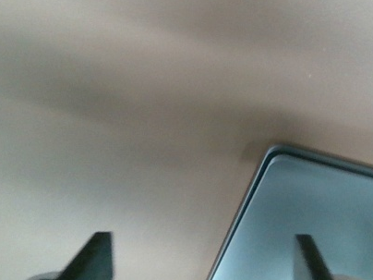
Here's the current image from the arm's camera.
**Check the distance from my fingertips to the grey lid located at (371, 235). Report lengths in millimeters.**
Roughly 179 millimeters.

